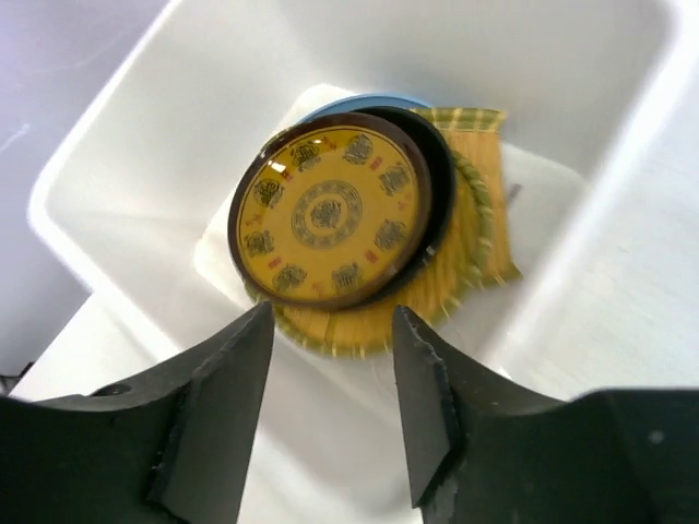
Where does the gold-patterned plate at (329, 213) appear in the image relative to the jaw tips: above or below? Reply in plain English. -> The gold-patterned plate at (329, 213) appears above the jaw tips in the image.
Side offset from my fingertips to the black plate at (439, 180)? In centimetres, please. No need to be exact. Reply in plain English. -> In the left-right direction, the black plate at (439, 180) is displaced from the claw by 6cm right.
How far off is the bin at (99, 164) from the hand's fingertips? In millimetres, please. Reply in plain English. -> From the fingertips, the distance to the bin at (99, 164) comes to 284mm.
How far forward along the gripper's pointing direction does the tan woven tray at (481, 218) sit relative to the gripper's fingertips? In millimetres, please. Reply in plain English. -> The forward distance from the fingertips along the approach axis to the tan woven tray at (481, 218) is 116mm.
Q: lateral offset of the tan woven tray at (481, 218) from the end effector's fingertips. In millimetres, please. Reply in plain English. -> The off-center distance of the tan woven tray at (481, 218) from the gripper centerline is 89mm right.
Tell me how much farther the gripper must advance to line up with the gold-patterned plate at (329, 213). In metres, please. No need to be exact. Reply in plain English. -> Projected onto the approach axis, the distance from the fingertips to the gold-patterned plate at (329, 213) comes to 0.15m.
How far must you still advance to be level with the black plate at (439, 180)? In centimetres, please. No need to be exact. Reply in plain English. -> Projected onto the approach axis, the distance from the fingertips to the black plate at (439, 180) comes to 14cm.
